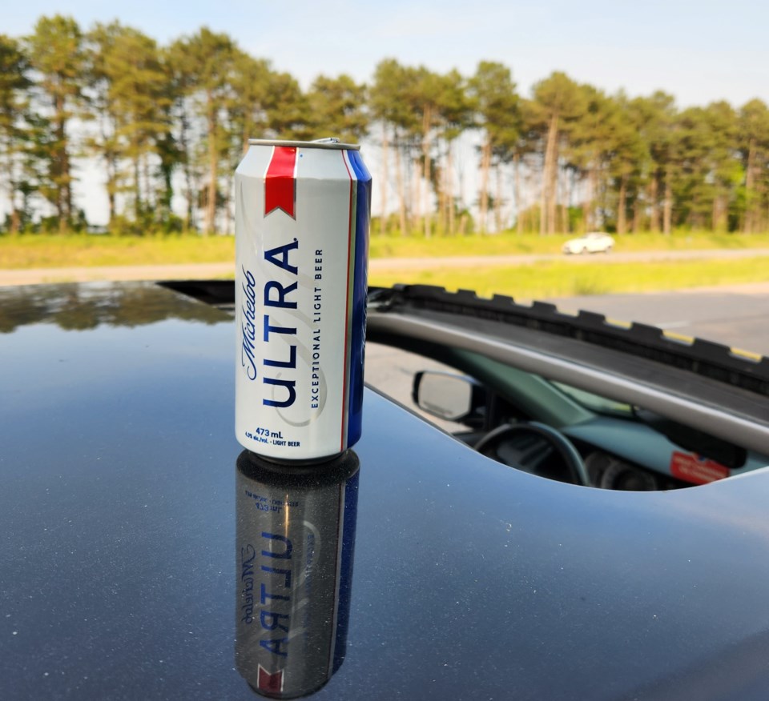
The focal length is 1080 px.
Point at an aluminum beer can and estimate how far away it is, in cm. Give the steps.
Location: (299, 298)
Edge pixels: (297, 458), (304, 142)
Apparent span = √((304 − 297)² + (458 − 142)²) = 316 px
Real span ≈ 15.5 cm
Distance = focal length × real span / apparent span = 1080 × 15.5 / 316 = 53.0 cm
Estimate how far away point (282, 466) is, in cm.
54.5
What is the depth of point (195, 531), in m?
0.485
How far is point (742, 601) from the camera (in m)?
0.459
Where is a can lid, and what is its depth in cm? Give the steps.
Location: (308, 143)
Edge pixels: (248, 141), (360, 146)
Apparent span = √((360 − 248)² + (146 − 141)²) = 112 px
Real span ≈ 5.4 cm
Distance = focal length × real span / apparent span = 1080 × 5.4 / 112 = 52.1 cm
